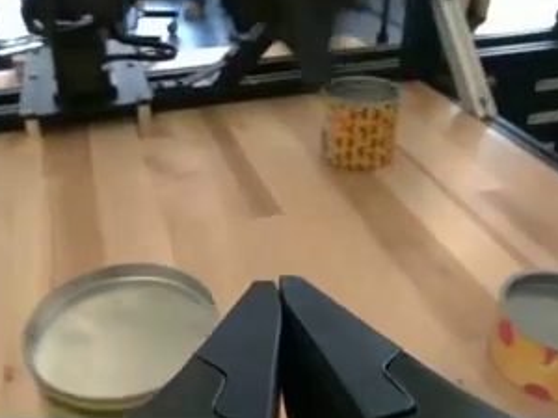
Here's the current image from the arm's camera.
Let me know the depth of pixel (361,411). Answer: 63 mm.
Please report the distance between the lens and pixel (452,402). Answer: 64 mm.
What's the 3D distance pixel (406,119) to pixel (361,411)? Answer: 547 mm.
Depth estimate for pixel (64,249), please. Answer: 399 mm.
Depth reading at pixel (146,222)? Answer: 430 mm.
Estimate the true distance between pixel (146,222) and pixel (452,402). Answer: 384 mm.
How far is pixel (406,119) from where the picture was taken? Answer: 588 mm.
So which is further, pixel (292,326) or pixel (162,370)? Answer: Pixel (162,370).
